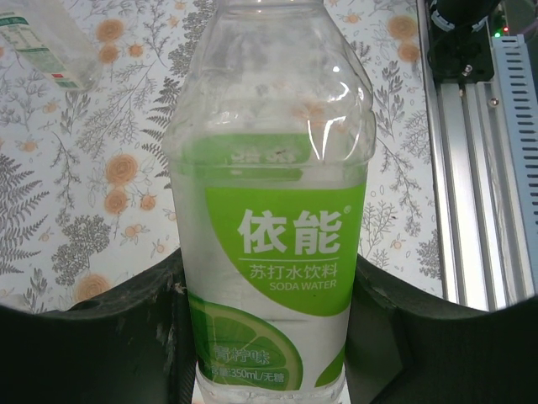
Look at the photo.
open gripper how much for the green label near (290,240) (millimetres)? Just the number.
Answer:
36
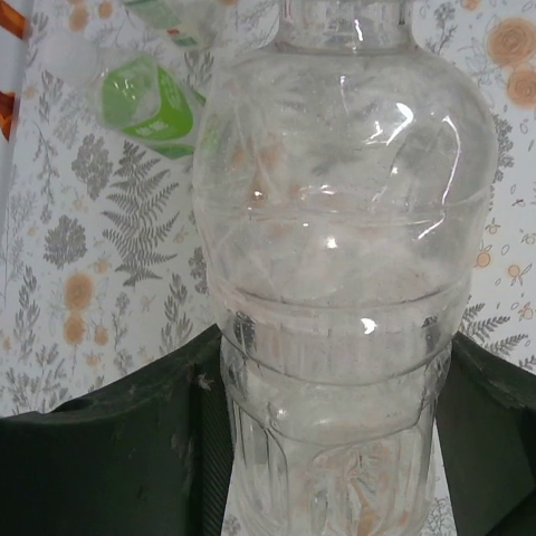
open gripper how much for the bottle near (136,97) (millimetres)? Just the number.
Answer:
63
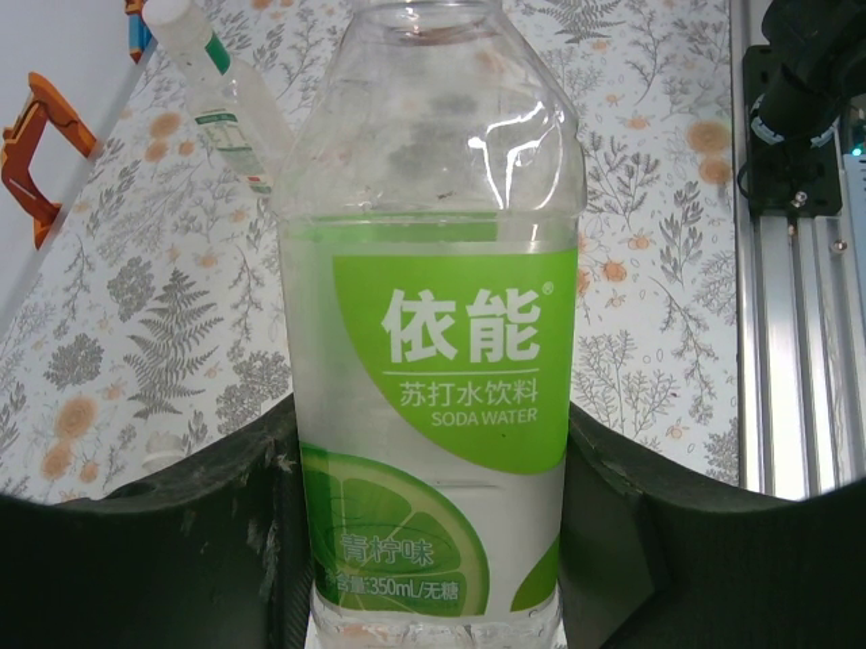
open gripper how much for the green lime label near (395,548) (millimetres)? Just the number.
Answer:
33
